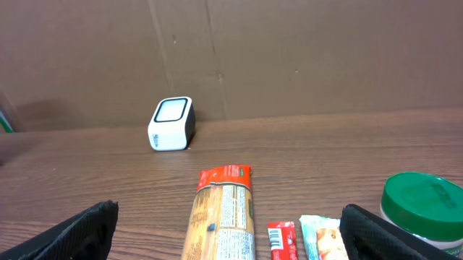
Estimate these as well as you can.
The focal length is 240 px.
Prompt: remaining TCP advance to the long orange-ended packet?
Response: 15.6 centimetres.

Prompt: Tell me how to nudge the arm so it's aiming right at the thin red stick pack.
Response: Right 6.2 centimetres, down 16.3 centimetres.

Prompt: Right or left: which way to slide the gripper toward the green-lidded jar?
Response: Right.

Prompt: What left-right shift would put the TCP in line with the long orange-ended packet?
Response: Left 0.9 centimetres.

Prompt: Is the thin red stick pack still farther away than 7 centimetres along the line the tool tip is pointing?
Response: Yes.

